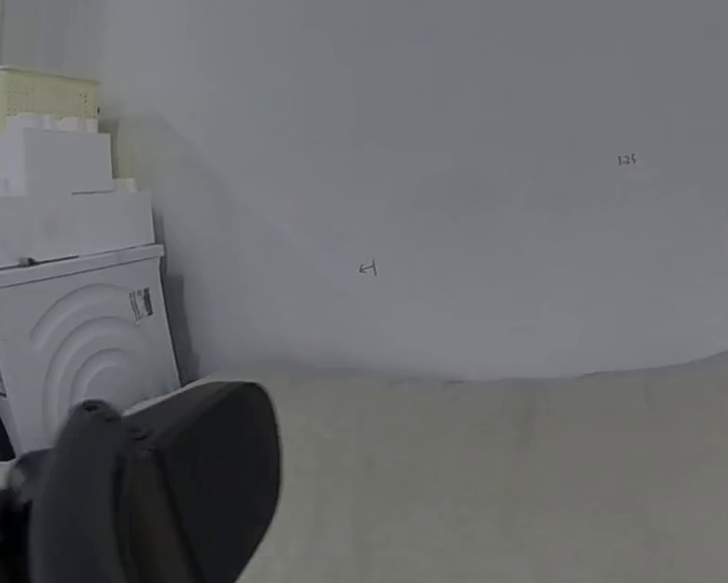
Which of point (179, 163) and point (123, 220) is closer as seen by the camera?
point (123, 220)

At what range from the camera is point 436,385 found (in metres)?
1.175

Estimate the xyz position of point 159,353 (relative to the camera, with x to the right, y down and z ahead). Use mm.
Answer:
(-570, 194, 1434)

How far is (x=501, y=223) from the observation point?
3.787ft

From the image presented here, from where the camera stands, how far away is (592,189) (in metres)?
1.055

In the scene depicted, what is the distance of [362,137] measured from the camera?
4.105ft

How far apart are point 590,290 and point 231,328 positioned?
990mm

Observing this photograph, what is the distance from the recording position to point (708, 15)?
0.854 metres

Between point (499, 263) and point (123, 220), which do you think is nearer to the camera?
point (499, 263)

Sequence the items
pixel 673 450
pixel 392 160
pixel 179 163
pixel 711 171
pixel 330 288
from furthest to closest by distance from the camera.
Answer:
pixel 179 163, pixel 330 288, pixel 392 160, pixel 711 171, pixel 673 450

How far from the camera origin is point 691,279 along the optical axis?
1007mm

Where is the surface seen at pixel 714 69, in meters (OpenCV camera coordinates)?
(0.754, -0.458, 0.881)

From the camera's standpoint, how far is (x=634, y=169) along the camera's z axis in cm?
100.8

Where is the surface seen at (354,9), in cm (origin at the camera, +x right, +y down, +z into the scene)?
(-5.1, -69.3, 119.1)

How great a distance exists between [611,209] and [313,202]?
73.5 cm

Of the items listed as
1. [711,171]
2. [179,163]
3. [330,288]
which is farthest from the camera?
[179,163]

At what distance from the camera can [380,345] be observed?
1.341 m

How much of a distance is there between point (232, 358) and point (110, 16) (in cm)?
119.9

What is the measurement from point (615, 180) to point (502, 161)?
10.25 inches

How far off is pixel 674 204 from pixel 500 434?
62.2cm

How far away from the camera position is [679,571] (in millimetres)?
453

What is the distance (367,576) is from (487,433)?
391 millimetres

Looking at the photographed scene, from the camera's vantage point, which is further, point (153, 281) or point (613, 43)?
point (153, 281)
